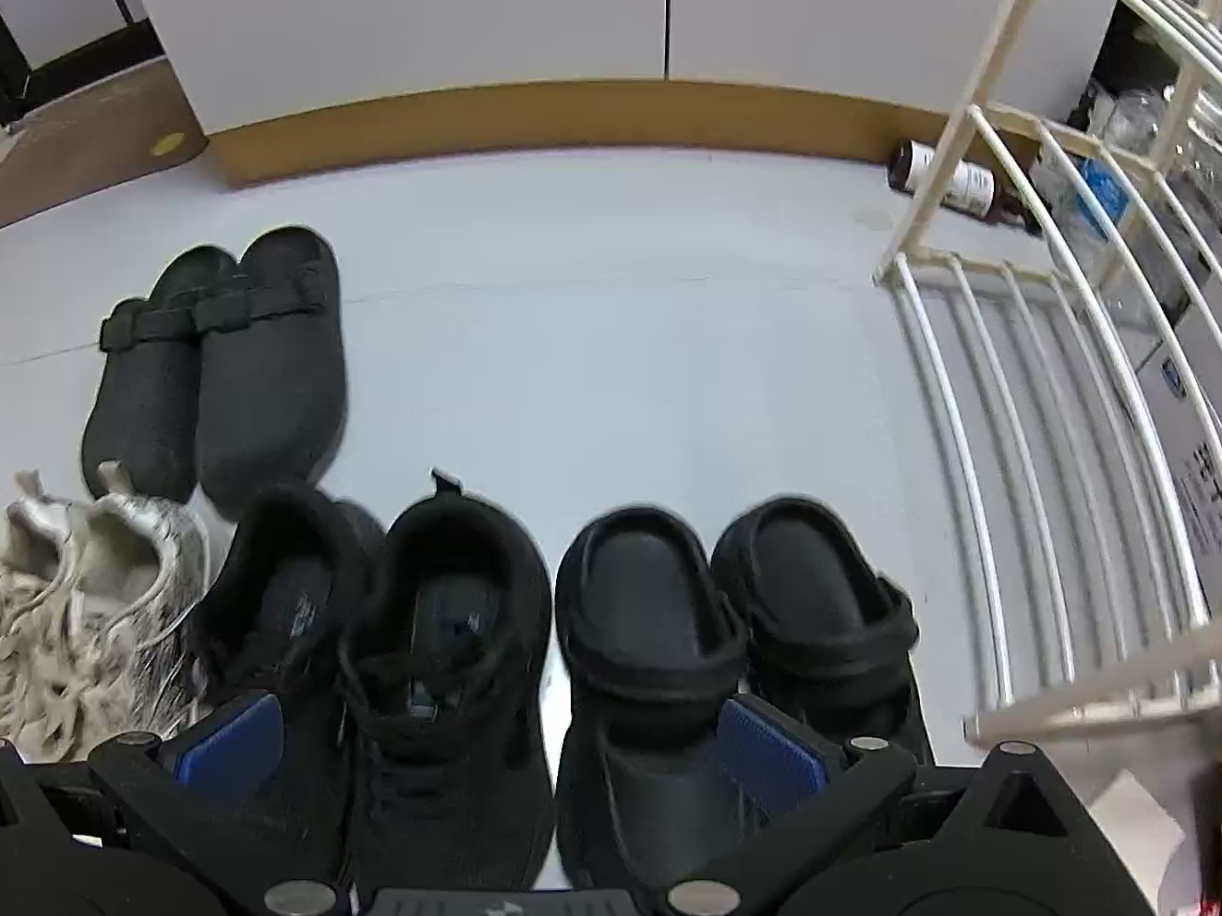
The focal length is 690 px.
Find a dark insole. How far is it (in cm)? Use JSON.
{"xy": [639, 588], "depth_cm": 40.2}
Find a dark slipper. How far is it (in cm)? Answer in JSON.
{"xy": [270, 426], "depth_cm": 47.1}
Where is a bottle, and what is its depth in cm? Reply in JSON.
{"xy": [973, 192], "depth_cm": 54.1}
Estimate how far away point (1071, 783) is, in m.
0.35
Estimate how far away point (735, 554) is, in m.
0.40
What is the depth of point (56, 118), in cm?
92.4
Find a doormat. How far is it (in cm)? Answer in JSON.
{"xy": [131, 126], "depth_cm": 82.8}
